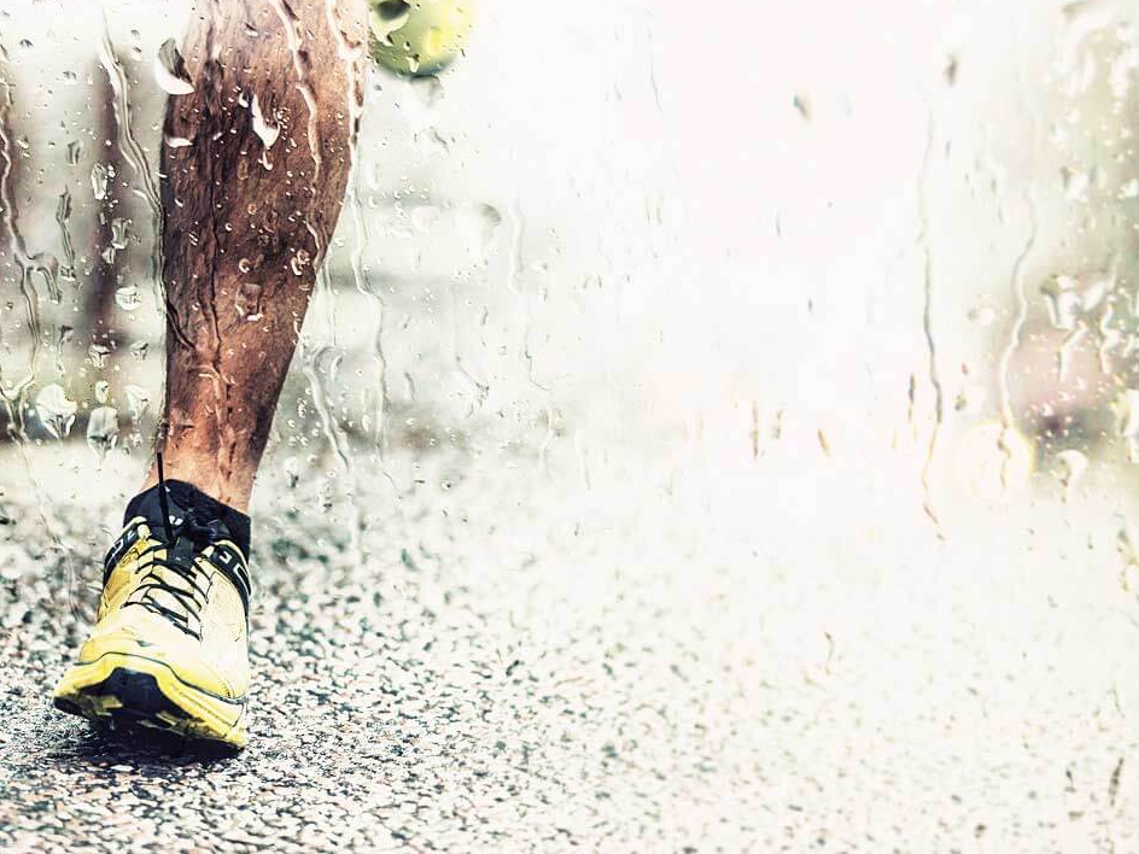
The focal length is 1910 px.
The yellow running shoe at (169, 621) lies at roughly 112.8 cm from the camera.
